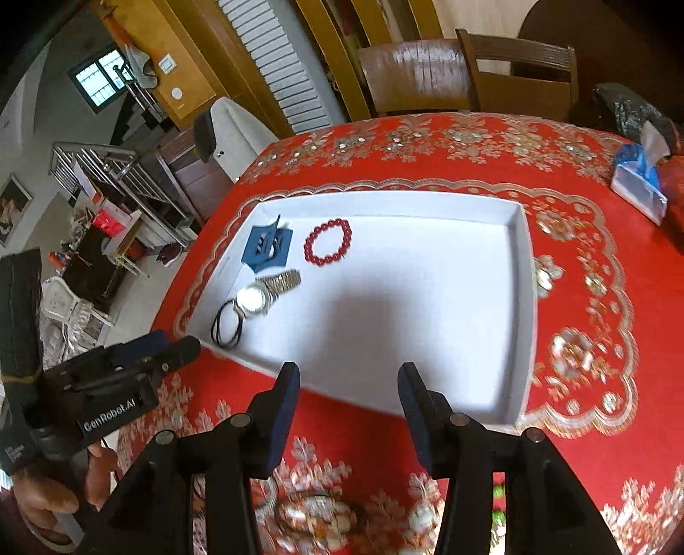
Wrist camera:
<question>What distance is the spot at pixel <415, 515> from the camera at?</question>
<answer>Somewhere near 145 mm.</answer>
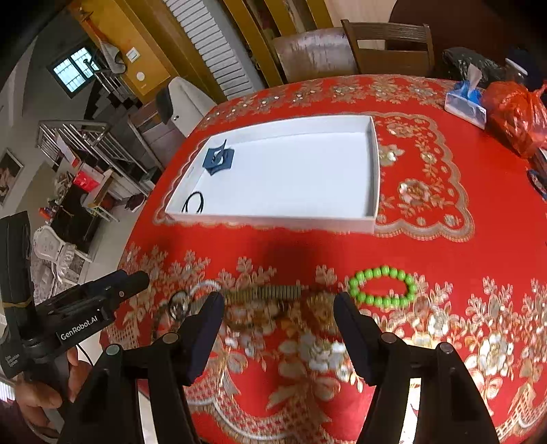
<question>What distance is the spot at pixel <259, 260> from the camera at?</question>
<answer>Somewhere near 264 mm.</answer>
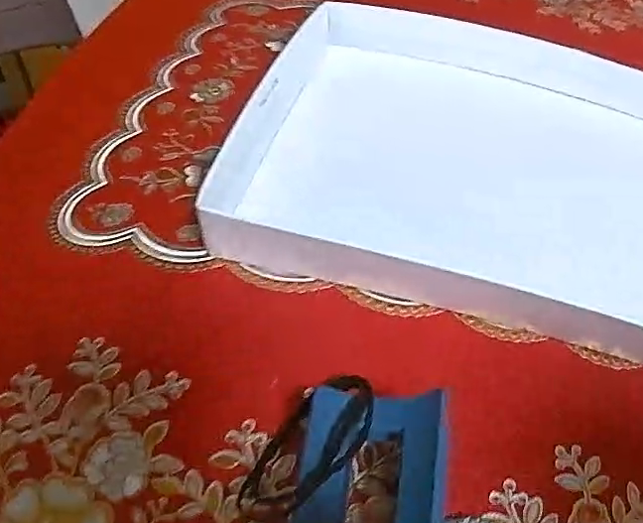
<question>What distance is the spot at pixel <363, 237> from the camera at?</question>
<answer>Somewhere near 289 mm.</answer>
